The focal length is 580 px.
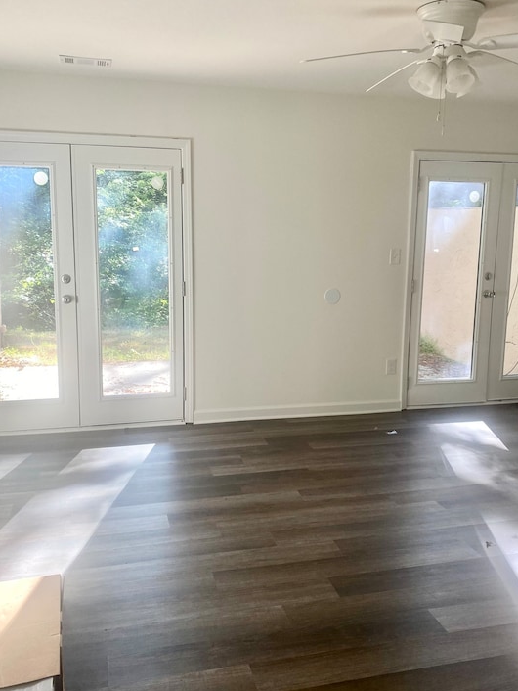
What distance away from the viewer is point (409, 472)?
3.75 meters

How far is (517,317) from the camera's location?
5230mm

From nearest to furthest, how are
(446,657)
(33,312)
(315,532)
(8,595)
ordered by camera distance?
(8,595) → (446,657) → (315,532) → (33,312)

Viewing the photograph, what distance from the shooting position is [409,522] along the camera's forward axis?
3.10 meters

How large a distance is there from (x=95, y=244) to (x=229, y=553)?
2.52 metres

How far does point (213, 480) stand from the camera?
3601mm

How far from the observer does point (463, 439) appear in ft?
14.3

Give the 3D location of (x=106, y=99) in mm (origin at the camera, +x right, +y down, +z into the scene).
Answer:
(-1100, -1768, 4143)

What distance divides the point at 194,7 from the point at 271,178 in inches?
71.0

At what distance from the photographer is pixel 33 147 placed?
160 inches

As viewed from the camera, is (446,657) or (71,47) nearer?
(446,657)

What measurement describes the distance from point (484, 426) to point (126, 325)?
295 centimetres

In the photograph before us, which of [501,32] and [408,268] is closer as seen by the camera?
[501,32]

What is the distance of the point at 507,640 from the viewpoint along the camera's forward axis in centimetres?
220

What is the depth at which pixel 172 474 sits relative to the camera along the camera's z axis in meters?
3.68

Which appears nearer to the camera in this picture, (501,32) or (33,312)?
(501,32)

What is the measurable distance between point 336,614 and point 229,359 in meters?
2.56

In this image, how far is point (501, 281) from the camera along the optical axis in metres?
5.11

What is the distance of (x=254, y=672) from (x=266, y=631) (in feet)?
0.72

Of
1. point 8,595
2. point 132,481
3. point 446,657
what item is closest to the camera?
point 8,595

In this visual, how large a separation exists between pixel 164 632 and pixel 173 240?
2892 millimetres

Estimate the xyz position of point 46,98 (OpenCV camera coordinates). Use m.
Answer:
(-1.49, -1.73, 4.05)

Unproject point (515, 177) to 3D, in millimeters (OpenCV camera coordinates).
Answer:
(2212, -1445, 4967)
